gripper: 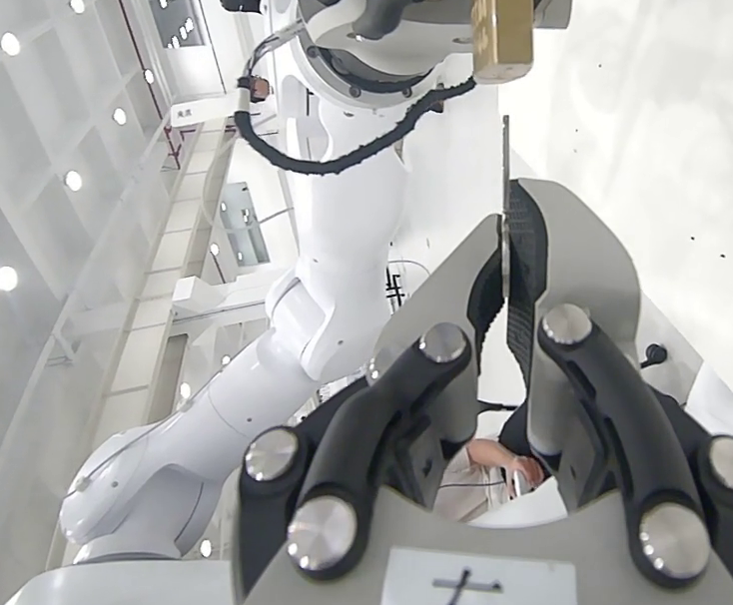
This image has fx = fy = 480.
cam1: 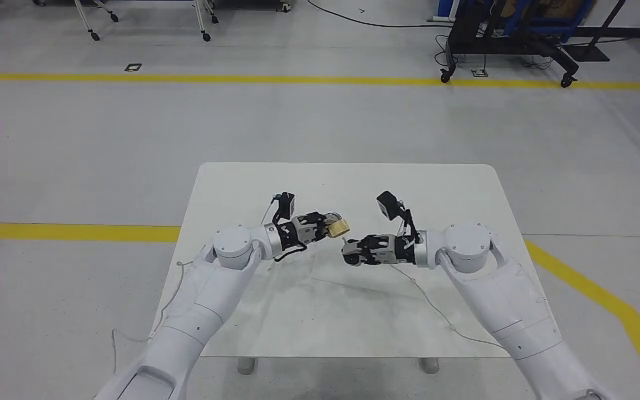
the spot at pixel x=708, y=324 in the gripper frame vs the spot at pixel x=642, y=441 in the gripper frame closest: The spot at pixel x=642, y=441 in the gripper frame
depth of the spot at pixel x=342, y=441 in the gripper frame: 8.9 cm
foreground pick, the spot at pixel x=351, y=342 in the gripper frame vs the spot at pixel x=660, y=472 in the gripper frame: The spot at pixel x=660, y=472 in the gripper frame
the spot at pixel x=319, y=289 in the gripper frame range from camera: 47.4 cm
